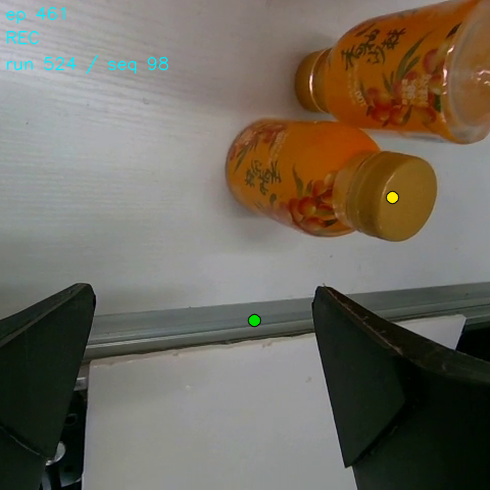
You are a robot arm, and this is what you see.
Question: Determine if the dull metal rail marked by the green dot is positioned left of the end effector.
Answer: Nope

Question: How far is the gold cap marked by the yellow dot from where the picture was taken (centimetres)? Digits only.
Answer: 17.1

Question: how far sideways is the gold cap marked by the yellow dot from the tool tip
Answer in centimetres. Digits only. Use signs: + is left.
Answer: -8.1

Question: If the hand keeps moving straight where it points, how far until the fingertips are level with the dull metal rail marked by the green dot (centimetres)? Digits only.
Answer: 7.4

